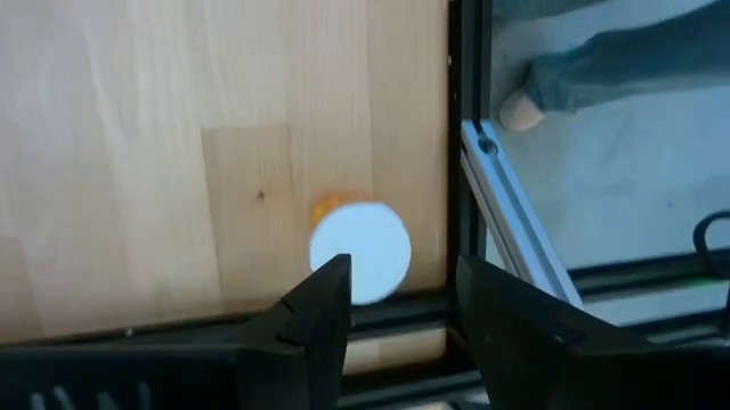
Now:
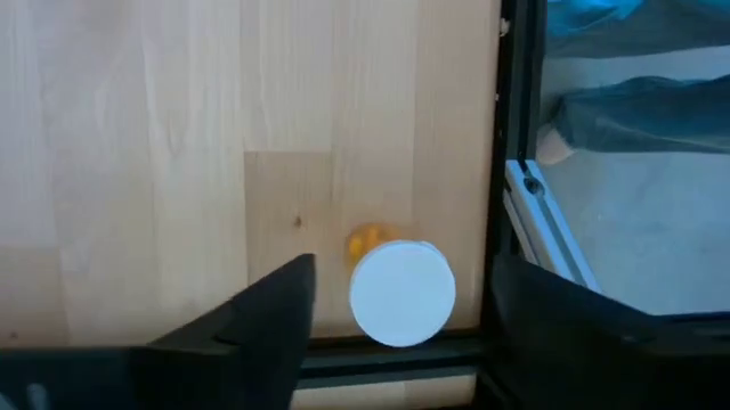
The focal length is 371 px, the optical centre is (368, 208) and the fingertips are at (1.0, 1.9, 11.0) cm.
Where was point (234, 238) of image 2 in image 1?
[198, 216]
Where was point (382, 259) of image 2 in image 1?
[339, 220]
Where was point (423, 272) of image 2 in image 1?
[377, 231]
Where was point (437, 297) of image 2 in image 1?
[392, 253]
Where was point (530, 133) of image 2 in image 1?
[483, 93]
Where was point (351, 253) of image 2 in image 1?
[314, 219]
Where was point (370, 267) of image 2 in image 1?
[327, 230]
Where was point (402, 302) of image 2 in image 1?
[360, 261]
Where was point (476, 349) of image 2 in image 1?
[443, 306]
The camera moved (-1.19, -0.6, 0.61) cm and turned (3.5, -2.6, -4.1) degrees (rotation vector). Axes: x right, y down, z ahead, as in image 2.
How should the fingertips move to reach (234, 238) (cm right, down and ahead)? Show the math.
In image 1: (198, 216)
Lens distortion: small
With the camera's turn undone = (198, 216) rotated by (-3.5, 2.6, 4.1) degrees = (217, 227)
Parallax in x = 217 − 234 = -17 px
Pixels from centre = 217 − 368 = -151 px
Depth = (focal length × move right − pixels from centre × move ahead) ÷ parallax = (371 × (-1.19) − (-151) × 0.61) ÷ (-17) = (-441.49 − (-92.11)) ÷ (-17) = -349.38 ÷ (-17) = 20.6 cm
Right of the camera = (x − centre x) × depth ÷ focal length = (234 − 368) × 20.6 ÷ 371 = -7.4 cm
Down from the camera = (y − centre y) × depth ÷ focal length = (238 − 208) × 20.6 ÷ 371 = 1.7 cm
From the fingertips = (right, down, depth) − fingertips = (-7.4, 1.7, 20.6) − (1.0, 1.9, 11.0) = (-8.4, -0.2, 9.6) cm
Between the fingers? no
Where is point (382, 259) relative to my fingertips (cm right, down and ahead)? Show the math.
In image 1: (339, 220)
Lens distortion: small
With the camera's turn undone = (339, 220) rotated by (-3.5, 2.6, 4.1) degrees = (354, 241)
Parallax in x = 354 − 382 = -28 px
Pixels from centre = 354 − 368 = -14 px
Depth = (focal length × move right − pixels from centre × move ahead) ÷ parallax = (371 × (-1.19) − (-14) × 0.61) ÷ (-28) = (-441.49 − (-8.54)) ÷ (-28) = -432.95 ÷ (-28) = 15.5 cm
Right of the camera = (x − centre x) × depth ÷ focal length = (382 − 368) × 15.5 ÷ 371 = 0.6 cm
Down from the camera = (y − centre y) × depth ÷ focal length = (259 − 208) × 15.5 ÷ 371 = 2.1 cm
From the fingertips = (right, down, depth) − fingertips = (0.6, 2.1, 15.5) − (1.0, 1.9, 11.0) = (-0.4, 0.2, 4.5) cm
Between the fingers? no
